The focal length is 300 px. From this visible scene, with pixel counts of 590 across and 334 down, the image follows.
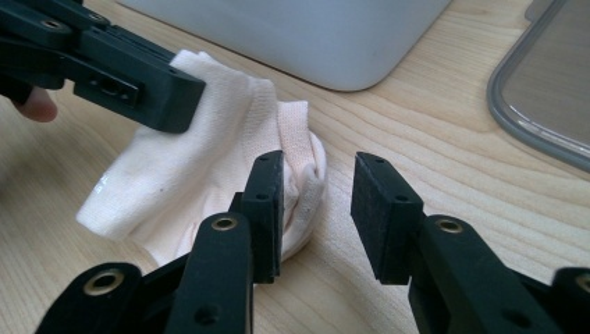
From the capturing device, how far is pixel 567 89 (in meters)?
0.161

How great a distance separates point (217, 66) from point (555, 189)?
0.505 ft

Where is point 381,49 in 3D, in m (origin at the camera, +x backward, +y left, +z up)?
(-0.156, -0.045, 0.061)

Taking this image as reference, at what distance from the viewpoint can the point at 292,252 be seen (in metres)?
0.129

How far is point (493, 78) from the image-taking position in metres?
0.170

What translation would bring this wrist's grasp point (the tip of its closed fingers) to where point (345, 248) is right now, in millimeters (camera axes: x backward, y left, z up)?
(-18, -13, -29)

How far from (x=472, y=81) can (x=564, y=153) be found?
6.0 centimetres

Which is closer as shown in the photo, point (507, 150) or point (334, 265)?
point (334, 265)

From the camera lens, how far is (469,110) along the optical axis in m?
0.164

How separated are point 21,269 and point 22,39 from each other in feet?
0.368

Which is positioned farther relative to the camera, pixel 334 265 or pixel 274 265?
pixel 334 265

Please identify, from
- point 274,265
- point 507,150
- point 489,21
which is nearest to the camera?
point 274,265

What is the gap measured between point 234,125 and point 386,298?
0.289 feet

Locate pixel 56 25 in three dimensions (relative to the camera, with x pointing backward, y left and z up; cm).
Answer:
(-9.6, 7.6, 4.5)

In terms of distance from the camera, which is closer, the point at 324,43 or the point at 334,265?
the point at 334,265

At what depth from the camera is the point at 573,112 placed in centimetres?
15.2

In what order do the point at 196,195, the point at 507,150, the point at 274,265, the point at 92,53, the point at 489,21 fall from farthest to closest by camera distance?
the point at 489,21
the point at 507,150
the point at 196,195
the point at 92,53
the point at 274,265

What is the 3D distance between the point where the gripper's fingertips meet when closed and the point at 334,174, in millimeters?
41

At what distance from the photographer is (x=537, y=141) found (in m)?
0.145

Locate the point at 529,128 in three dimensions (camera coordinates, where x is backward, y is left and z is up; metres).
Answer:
(-0.149, -0.117, 0.019)

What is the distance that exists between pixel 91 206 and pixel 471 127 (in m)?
0.178

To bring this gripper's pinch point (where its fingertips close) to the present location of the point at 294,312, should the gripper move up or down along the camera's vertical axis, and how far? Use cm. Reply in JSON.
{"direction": "down", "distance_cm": 5.1}

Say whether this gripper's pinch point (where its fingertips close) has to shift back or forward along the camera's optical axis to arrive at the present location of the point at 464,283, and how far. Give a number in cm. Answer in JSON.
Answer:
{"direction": "back", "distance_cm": 6.2}

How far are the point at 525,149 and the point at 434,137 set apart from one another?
42 mm

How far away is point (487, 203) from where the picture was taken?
13.4 cm

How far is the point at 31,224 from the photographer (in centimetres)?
15.7

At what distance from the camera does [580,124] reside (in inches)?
5.82
